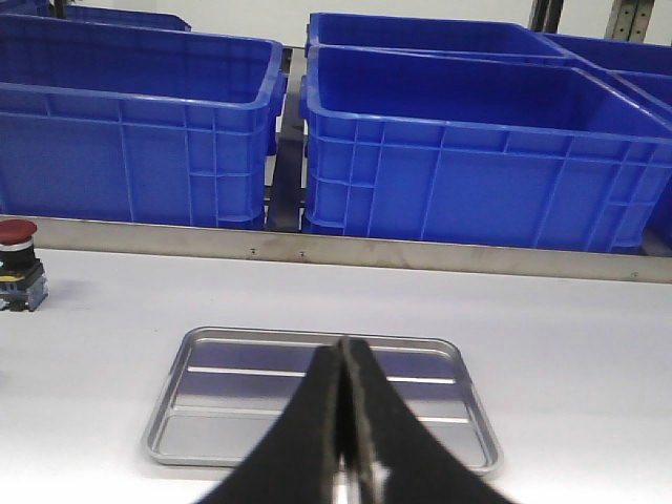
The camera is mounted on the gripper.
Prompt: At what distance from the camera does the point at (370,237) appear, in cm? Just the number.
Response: 60.3

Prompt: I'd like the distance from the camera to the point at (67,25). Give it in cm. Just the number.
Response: 75.7

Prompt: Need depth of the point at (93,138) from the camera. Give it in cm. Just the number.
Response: 53.5

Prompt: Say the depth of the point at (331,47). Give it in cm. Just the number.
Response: 78.3

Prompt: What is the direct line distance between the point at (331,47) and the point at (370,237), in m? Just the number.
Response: 0.343

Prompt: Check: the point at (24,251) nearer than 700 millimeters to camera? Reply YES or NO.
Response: YES

